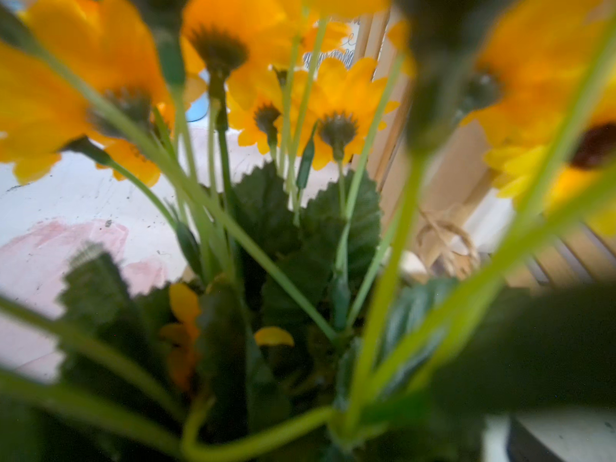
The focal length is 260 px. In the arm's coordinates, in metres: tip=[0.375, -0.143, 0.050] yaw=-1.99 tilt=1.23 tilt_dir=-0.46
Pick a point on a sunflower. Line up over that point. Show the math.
Sunflower: at (39, 114)
Going straight down, the gripper lands at: (295, 398)
Gap right in the image ≈ -0.084 m
Gap up in the image ≈ 0.045 m
Image right, in the arm's axes = (cos(yaw), sin(yaw)) = (cos(-1.99), sin(-1.99)) = (-0.407, -0.913)
Image up, in the arm's axes = (-sin(yaw), cos(yaw)) = (0.913, -0.407)
Move = gap right * image right + gap up * image up = -0.084 * (-0.407, -0.913) + 0.045 * (0.913, -0.407) = (0.075, 0.058) m
Target = tip + move = (0.375, -0.143) + (0.075, 0.058) = (0.450, -0.085) m
Length of the move = sqrt(0.075^2 + 0.058^2) = 0.095 m
Lined up already (within 0.02 m)? 0.095 >= 0.02, so no
